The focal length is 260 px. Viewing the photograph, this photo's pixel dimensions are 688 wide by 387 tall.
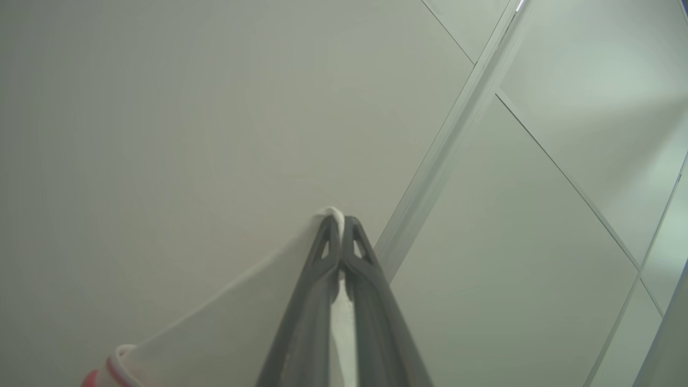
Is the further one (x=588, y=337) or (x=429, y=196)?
(x=588, y=337)

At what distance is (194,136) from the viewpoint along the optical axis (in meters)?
0.322

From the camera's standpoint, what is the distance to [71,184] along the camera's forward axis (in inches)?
10.96

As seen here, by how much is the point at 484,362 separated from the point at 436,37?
0.697m

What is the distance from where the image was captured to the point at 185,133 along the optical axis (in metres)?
0.318

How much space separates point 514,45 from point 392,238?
0.477 m

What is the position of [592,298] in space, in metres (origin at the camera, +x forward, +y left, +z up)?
(0.736, -0.728, -0.322)

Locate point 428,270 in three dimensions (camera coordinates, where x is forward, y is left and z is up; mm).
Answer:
(504, -165, -158)

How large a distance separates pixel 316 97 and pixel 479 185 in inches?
14.31

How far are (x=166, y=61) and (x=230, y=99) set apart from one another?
78mm

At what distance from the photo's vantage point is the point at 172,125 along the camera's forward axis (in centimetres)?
31.1

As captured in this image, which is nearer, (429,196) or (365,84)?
(365,84)

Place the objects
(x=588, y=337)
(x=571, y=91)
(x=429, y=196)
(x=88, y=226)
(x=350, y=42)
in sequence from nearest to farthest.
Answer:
(x=88, y=226) → (x=350, y=42) → (x=429, y=196) → (x=571, y=91) → (x=588, y=337)

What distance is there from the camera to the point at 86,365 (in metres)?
0.304

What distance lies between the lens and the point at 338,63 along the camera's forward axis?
390 mm

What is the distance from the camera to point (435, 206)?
492mm

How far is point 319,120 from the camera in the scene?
38.0 cm

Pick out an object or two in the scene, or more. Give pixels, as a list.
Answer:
- garment (215, 328)
